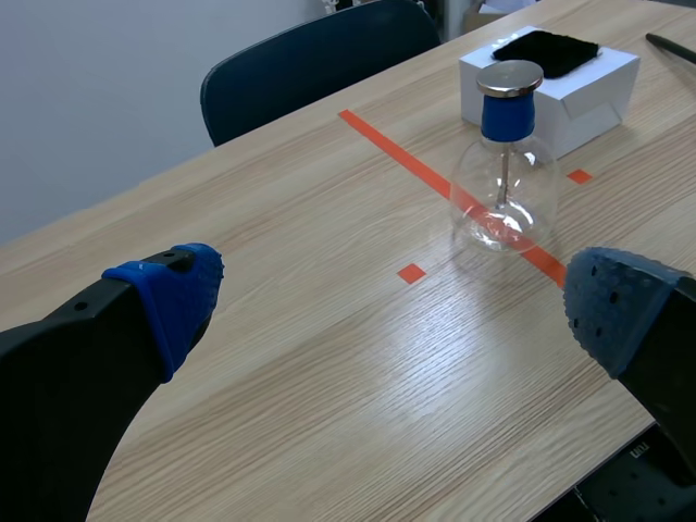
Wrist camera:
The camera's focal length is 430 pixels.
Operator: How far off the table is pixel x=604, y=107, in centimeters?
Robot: 3.7 cm
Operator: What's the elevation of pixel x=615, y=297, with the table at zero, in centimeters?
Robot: 22.5 cm
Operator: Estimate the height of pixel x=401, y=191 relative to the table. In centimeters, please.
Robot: 0.0 cm
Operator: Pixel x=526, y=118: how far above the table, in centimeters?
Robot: 12.6 cm
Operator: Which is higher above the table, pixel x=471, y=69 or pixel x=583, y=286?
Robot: Pixel x=583, y=286
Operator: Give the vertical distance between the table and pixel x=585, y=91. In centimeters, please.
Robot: 7.0 cm
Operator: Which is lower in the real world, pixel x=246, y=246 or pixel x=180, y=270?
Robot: Pixel x=246, y=246
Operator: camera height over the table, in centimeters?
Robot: 30.7 cm
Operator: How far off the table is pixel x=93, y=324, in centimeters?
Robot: 25.5 cm
